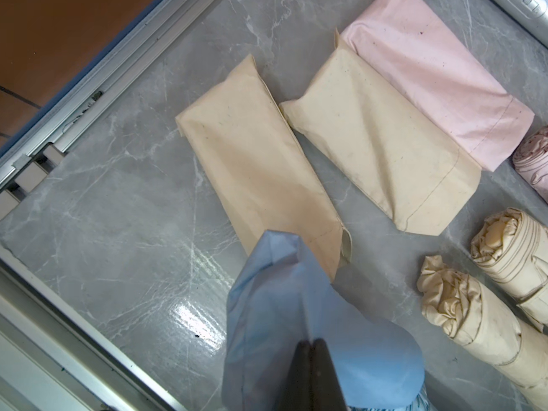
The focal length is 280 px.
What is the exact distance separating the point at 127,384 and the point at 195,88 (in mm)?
229

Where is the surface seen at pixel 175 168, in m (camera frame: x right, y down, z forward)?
(-0.080, -0.030, 0.248)

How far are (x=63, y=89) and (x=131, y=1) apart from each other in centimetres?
10.2

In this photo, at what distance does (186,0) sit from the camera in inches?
10.33

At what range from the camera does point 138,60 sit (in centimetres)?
26.3

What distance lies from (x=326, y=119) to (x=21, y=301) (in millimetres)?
266

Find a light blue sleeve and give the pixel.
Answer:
[294, 296]

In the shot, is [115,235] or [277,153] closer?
[277,153]

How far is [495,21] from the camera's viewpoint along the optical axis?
25.4 cm

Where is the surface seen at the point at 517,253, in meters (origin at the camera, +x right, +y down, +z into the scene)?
(0.189, 0.035, 0.195)

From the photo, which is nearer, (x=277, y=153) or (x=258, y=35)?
(x=277, y=153)

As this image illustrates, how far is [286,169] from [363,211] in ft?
0.27

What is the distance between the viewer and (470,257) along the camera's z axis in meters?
0.24

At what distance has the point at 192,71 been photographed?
254 mm

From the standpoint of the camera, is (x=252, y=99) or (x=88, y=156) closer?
(x=252, y=99)

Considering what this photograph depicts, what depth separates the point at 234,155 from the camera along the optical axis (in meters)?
0.22

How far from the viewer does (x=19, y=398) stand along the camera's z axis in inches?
9.29

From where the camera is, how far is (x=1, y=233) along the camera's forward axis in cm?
24.9
